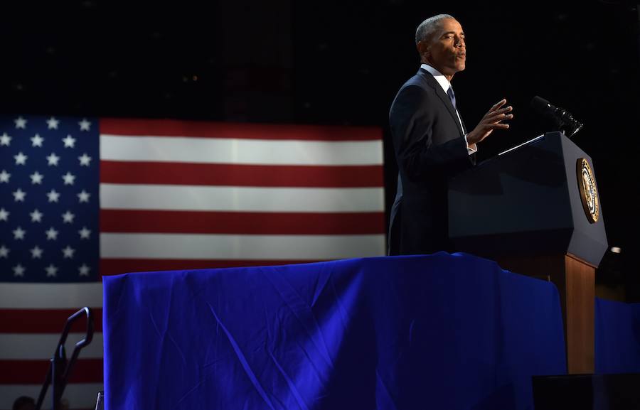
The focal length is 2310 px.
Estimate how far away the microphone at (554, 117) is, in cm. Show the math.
Edge pixels: (533, 96), (577, 132)
Actual size parallel to the image plane ≈ 21.7 cm
Size in pixels = √((577 − 533)² + (132 − 96)²) = 57 px
Distance from the camera = focal length × actual size ÷ size in pixels = 2310 × 21.7 ÷ 57 = 879.4 cm
